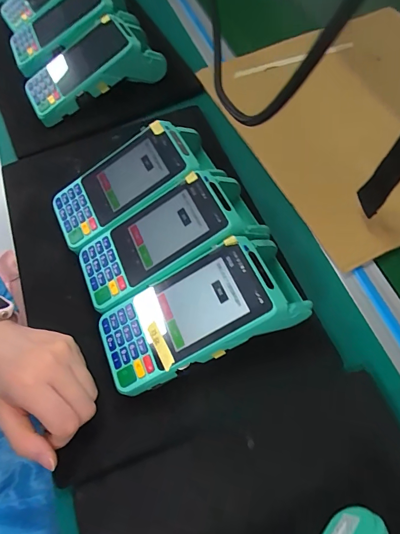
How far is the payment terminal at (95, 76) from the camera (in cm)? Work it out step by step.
Edge pixels: (33, 109), (162, 54)
True span ≈ 18.2 cm
Span in the image = √((162 − 33)² + (109 − 54)²) = 140 px
Focal length ≈ 360 px
Distance from the camera = focal length × true span ÷ span in the image = 360 × 18.2 ÷ 140 = 46.8 cm
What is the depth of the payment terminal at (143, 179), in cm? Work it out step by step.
Edge pixels: (58, 222), (199, 134)
True span ≈ 17.5 cm
Span in the image = √((199 − 58)² + (222 − 134)²) = 166 px
Distance from the camera = focal length × true span ÷ span in the image = 360 × 17.5 ÷ 166 = 38.0 cm
